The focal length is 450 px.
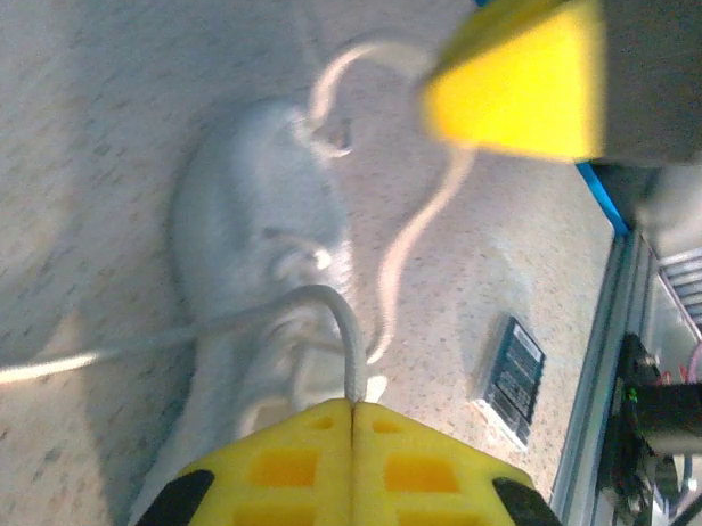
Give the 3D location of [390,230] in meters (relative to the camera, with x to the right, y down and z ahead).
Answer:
(0.026, -0.022, 0.297)

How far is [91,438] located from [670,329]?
68.0 centimetres

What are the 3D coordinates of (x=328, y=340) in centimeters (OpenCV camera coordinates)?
(-0.8, 2.7, 15.3)

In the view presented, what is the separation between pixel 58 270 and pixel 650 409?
1.517ft

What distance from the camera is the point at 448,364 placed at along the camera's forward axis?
0.956ft

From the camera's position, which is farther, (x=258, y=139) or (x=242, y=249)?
(x=258, y=139)

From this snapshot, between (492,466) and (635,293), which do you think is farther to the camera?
(635,293)

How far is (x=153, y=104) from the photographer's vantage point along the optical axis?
0.215 metres

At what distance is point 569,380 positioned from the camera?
38.4cm

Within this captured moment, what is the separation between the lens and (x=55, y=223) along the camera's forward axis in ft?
0.562

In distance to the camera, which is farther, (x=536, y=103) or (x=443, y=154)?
(x=443, y=154)

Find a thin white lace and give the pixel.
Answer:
(344,318)

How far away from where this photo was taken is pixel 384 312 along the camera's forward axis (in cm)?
26.9

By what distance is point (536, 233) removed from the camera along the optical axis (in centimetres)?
43.2

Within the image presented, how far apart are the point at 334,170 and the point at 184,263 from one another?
12.5 cm

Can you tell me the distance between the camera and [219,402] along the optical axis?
0.150 metres

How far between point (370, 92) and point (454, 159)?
3.72 inches

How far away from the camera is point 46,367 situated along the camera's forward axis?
0.155 m
